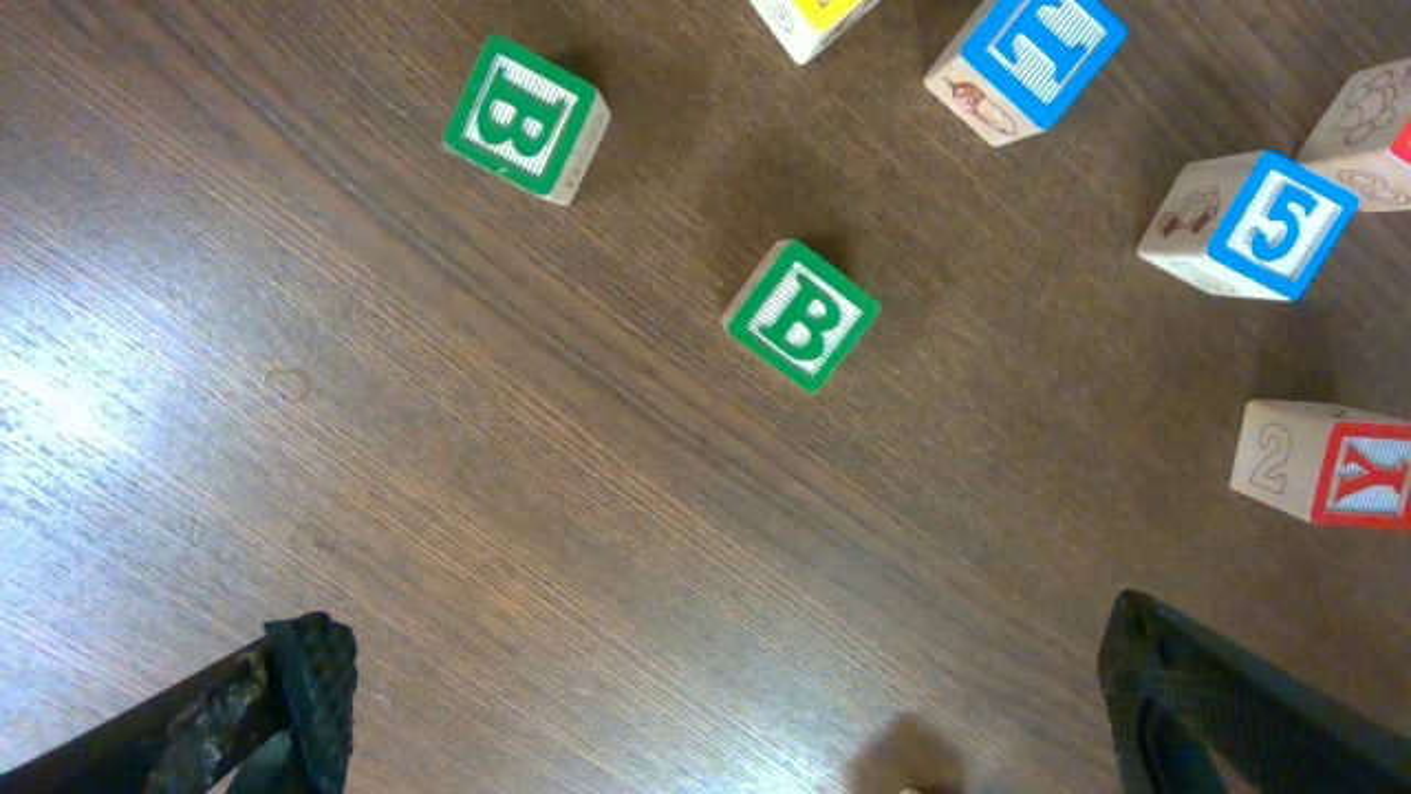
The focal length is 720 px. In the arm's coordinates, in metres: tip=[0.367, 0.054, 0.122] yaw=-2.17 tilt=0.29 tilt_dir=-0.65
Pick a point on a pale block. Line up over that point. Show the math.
Pale block: at (1354, 153)
Spot straight below the gripper: (698, 435)
Offset right in the picture ≈ 0.175 m
Offset up in the picture ≈ 0.084 m
Picture right, in the arm's axes = (cos(yaw), sin(yaw)) = (cos(-2.17), sin(-2.17)) = (-0.564, -0.826)
Picture up, in the arm's axes = (-sin(yaw), cos(yaw)) = (0.826, -0.564)
Move = offset right · picture right + offset up · picture up = 0.175 · (-0.564, -0.826) + 0.084 · (0.826, -0.564) = (-0.029, -0.192) m
Target = tip + move = (0.367, 0.054) + (-0.029, -0.192) = (0.338, -0.138) m
Distance to move = √((-0.029)² + (-0.192)²) = 0.194 m
Lined up before the move (within 0.02 m)? 0.194 ≥ 0.02, so no
